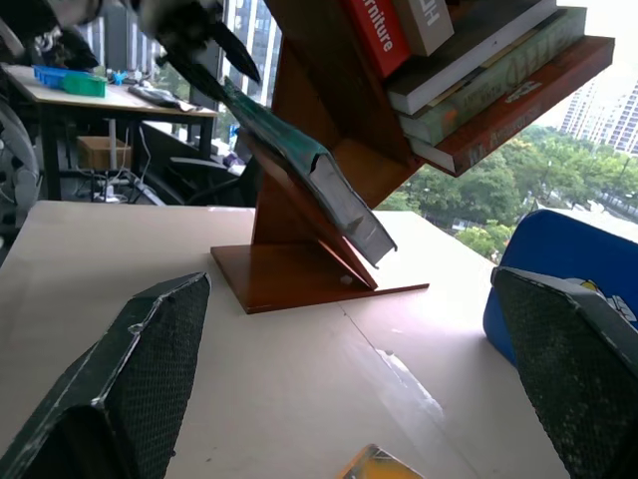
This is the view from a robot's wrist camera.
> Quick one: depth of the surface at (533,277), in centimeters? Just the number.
8.7
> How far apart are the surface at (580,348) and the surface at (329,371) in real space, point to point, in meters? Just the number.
0.328
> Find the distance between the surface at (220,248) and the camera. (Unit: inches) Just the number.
21.7
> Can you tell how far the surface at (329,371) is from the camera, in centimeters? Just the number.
37.8
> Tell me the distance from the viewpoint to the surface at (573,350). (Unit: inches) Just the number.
2.8
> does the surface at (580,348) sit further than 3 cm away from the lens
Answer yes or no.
yes
